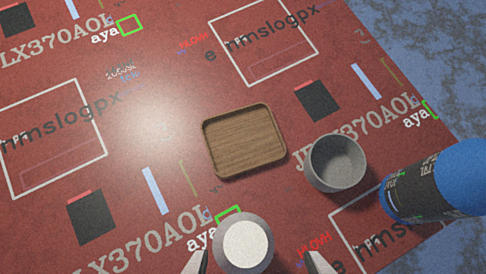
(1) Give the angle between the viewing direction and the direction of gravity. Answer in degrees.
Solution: 20
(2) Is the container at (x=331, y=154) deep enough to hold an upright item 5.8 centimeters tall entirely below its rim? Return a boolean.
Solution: False
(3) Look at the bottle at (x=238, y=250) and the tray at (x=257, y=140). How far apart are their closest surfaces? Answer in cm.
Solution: 5.2
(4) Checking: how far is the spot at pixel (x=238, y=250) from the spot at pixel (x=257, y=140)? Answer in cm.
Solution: 19.7
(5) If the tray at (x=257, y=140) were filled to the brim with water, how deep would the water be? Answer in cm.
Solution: 0.9
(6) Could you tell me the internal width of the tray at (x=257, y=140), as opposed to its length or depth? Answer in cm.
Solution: 7.5
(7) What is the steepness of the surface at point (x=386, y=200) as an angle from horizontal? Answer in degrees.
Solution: 90
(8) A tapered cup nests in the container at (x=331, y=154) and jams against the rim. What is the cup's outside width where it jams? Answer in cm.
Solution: 6.1
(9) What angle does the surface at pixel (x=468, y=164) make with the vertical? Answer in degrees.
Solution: 27
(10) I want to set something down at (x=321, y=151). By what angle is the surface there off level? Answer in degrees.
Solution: 0
